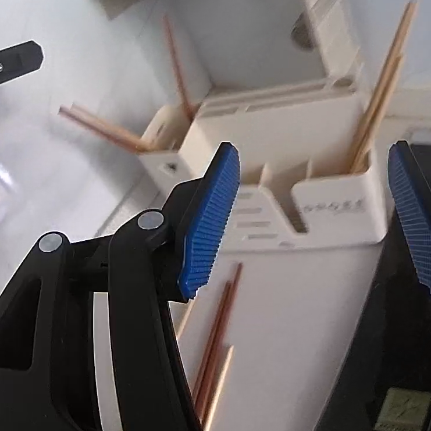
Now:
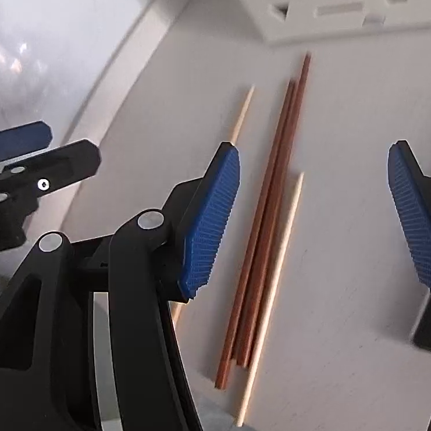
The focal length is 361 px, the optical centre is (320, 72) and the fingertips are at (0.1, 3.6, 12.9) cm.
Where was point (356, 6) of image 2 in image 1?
[272, 235]
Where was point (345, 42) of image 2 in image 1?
[268, 256]
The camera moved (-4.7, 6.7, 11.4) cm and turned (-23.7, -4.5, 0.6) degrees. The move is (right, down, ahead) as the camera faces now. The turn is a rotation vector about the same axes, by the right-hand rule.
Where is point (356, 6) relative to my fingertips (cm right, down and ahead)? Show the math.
In image 1: (272, 235)
Lens distortion: too large to triangulate
Depth by eye ≈ 26.9 cm
Right of the camera = (x - centre x) * depth / focal length = (356 - 320) * 26.9 / 361 = 2.7 cm
Down from the camera = (y - centre y) * depth / focal length = (6 - 72) * 26.9 / 361 = -4.9 cm
From the fingertips = (right, down, depth) - fingertips = (2.7, -4.9, 26.9) - (0.1, 3.6, 12.9) = (2.6, -8.5, 14.0) cm
Would the fingertips close on that exact spot? no
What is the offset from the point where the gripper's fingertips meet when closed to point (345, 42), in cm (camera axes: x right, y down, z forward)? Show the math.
In image 1: (268, 256)
Lens distortion: too large to triangulate
Depth by eye ≈ 30.2 cm
Right of the camera = (x - centre x) * depth / focal length = (345 - 320) * 30.2 / 361 = 2.1 cm
Down from the camera = (y - centre y) * depth / focal length = (42 - 72) * 30.2 / 361 = -2.5 cm
From the fingertips = (right, down, depth) - fingertips = (2.1, -2.5, 30.2) - (0.1, 3.6, 12.9) = (2.0, -6.1, 17.3) cm
Would the fingertips close on that exact spot? no
